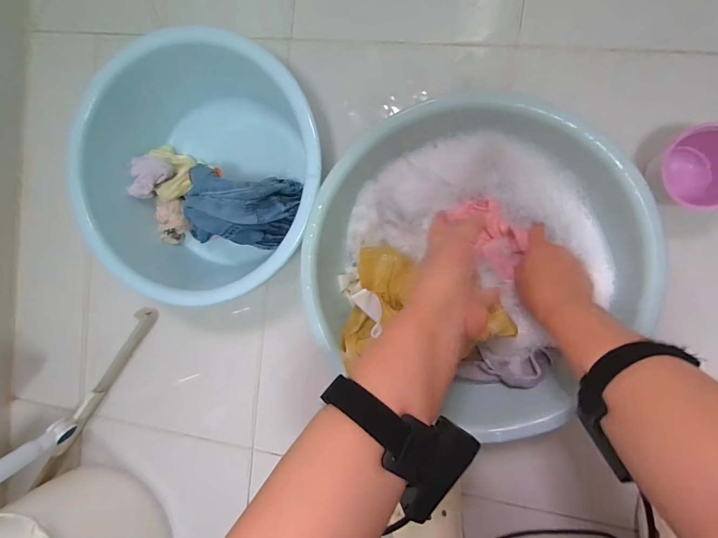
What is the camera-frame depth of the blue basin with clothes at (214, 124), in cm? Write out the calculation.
Edge pixels: (193, 26), (193, 307)
Physical size across the line of sight ≈ 36.1 cm
Size in the image = 307 − 26 = 281 px
Focal length ≈ 390 px
Distance from the camera = focal length × physical size / size in the image = 390 × 36.1 / 281 = 50.1 cm
